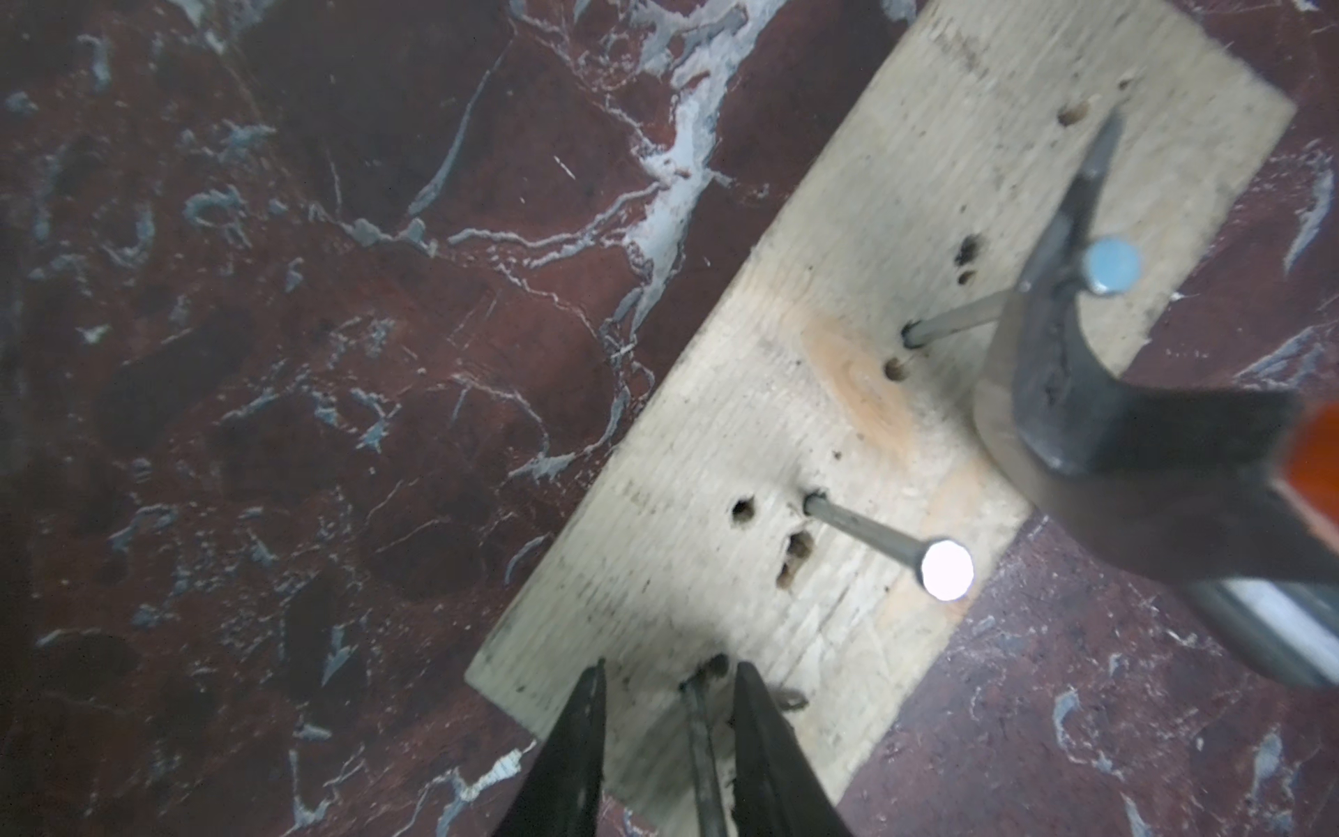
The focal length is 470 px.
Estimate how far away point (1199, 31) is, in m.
0.103
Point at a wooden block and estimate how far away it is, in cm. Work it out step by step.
Pixel: (778, 413)
Edges: (728, 290), (1003, 477)
Span in pixels = sqrt((1003 - 728)^2 + (477 - 290)^2) = 333 px
Actual span: about 7.0 cm
Depth = focal length * actual span / span in pixels = 470 * 7.0 / 333 = 9.9 cm
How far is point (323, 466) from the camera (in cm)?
13.7
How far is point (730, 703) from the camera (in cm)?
9.9
